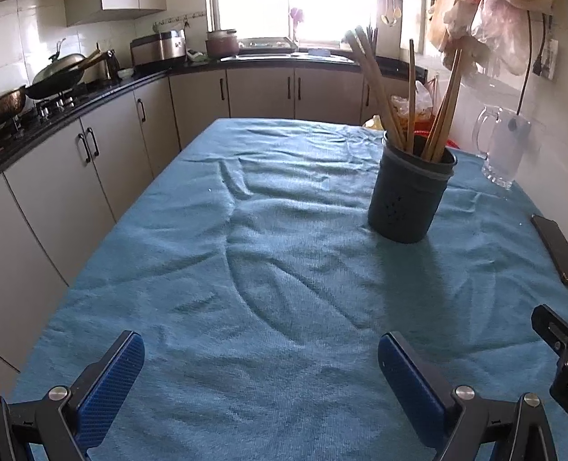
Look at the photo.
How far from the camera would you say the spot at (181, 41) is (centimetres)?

Around 130.3 centimetres.

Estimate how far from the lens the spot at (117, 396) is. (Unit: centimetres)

Around 7.2 centimetres.

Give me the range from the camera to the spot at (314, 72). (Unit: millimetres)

Around 1285 millimetres.

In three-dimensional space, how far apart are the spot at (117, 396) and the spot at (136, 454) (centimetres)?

Around 10.1 centimetres.

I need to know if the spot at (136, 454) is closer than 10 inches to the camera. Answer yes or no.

Yes.

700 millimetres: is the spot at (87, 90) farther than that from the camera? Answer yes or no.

Yes.

